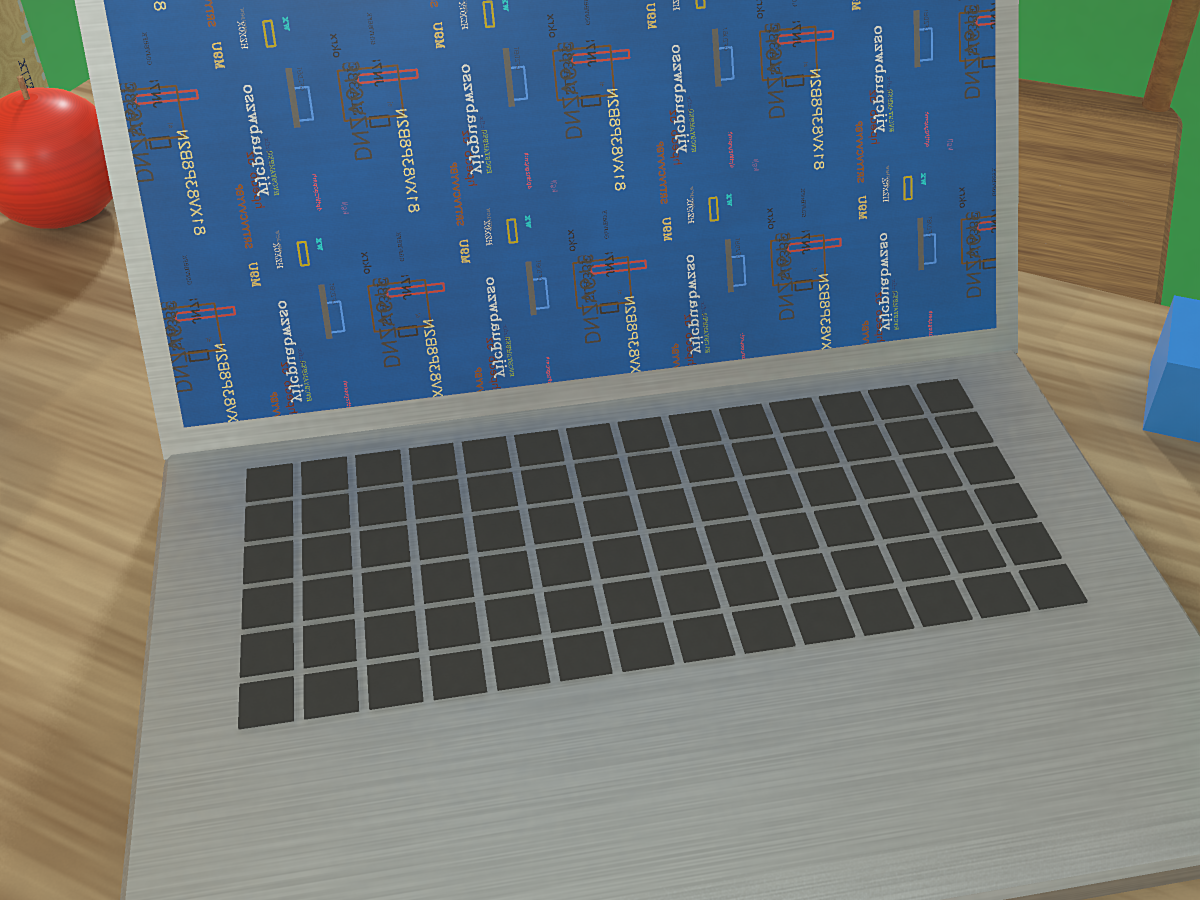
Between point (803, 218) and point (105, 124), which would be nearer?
point (105, 124)

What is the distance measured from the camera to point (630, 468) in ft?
1.509

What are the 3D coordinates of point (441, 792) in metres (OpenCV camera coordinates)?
(-0.044, 0.096, 0.366)

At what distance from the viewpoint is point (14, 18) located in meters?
0.750

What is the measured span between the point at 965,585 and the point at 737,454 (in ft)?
0.301

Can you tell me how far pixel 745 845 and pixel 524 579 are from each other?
4.50 inches

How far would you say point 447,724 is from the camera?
1.257ft

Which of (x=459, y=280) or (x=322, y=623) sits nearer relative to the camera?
(x=322, y=623)

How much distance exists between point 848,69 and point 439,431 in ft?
0.642

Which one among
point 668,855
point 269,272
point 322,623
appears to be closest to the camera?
point 668,855

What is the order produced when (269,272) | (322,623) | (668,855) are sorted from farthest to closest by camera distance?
1. (269,272)
2. (322,623)
3. (668,855)

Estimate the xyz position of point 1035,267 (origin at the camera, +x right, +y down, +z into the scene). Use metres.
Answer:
(0.391, -0.164, 1.176)

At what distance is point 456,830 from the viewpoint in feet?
1.173

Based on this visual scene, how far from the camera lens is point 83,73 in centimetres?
246.4

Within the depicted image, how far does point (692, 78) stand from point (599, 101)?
0.111 feet

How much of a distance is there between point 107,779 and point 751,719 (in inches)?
7.47

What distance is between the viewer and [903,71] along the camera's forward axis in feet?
1.543

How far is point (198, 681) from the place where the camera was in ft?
1.298

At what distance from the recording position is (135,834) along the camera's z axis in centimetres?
35.8

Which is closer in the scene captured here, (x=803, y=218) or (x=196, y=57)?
(x=196, y=57)

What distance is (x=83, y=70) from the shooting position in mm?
2473

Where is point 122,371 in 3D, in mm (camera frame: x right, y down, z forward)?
(-191, -31, 524)

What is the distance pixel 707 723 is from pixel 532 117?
216mm
